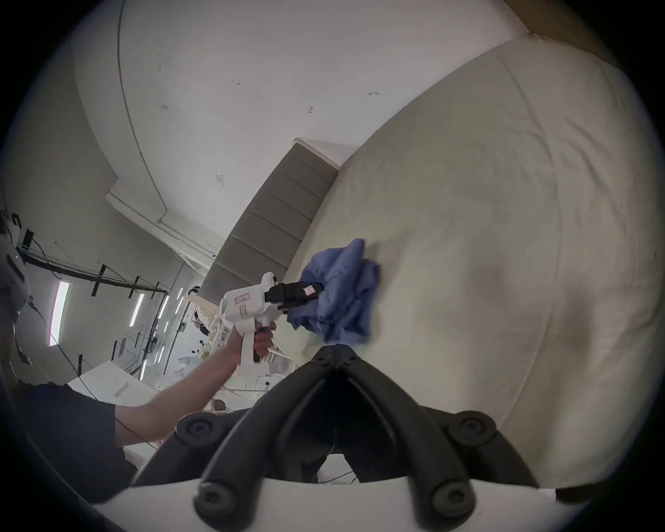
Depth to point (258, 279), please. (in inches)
36.2
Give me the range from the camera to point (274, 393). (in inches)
2.5
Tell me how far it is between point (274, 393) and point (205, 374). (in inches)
16.0
